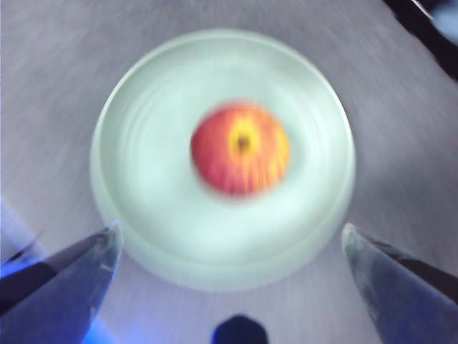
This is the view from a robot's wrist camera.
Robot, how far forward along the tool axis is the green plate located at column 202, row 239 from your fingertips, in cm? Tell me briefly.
Roughly 11.0 cm ahead of the tips.

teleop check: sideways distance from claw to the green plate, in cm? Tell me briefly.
Estimate: 2.6 cm to the left.

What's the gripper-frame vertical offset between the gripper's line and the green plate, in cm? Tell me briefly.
Target offset 7.5 cm down.

